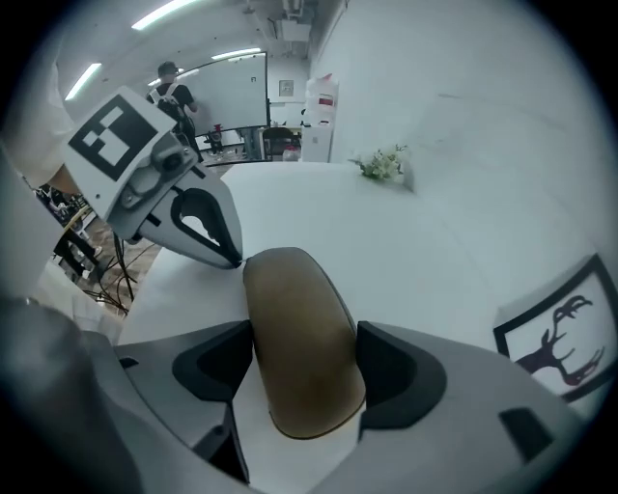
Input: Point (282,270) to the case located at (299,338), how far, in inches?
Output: 1.9 inches.
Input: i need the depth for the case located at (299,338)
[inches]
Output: 2.9 inches.
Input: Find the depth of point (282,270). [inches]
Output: 4.1 inches.
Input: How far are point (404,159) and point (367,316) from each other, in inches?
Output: 19.0 inches.
